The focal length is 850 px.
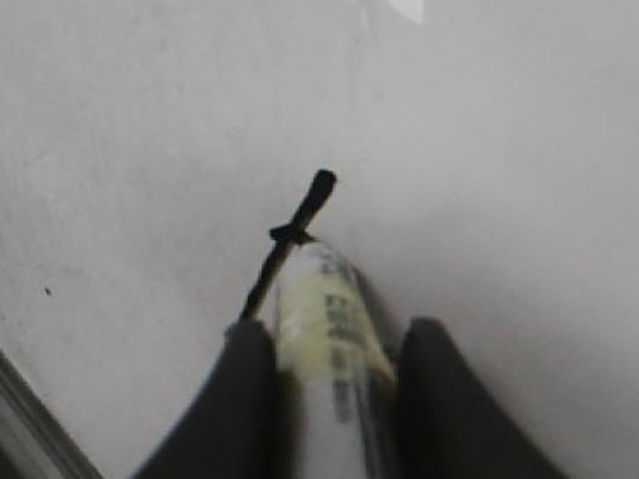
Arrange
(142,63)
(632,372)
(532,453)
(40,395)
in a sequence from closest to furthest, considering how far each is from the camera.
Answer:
(532,453), (632,372), (142,63), (40,395)

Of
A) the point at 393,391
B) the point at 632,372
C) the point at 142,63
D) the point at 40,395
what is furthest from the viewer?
the point at 40,395

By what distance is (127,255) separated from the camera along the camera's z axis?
0.745 feet

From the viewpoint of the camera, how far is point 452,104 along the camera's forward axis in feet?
0.555

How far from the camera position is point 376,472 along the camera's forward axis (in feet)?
0.266

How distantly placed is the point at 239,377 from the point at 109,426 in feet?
0.495

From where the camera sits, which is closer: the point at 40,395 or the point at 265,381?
the point at 265,381

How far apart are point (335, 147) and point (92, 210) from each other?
0.263ft

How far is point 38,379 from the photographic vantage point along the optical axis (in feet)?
0.829

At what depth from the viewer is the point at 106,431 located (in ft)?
0.783

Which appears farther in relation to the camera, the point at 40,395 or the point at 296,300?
the point at 40,395

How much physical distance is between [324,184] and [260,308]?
0.036 m

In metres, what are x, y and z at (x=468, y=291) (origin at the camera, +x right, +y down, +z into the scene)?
(0.030, 0.010, 0.173)

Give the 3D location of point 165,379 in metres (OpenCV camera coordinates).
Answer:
(-0.040, 0.036, 0.224)

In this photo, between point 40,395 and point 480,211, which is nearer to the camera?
point 480,211

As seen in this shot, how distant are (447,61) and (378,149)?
25 millimetres

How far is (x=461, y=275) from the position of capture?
0.173m

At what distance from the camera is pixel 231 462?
8.2 cm

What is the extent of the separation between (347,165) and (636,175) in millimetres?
62

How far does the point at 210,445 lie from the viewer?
3.36 inches

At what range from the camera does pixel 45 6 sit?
23.5cm

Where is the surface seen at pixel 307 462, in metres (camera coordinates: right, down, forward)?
(-0.001, 0.022, 0.085)
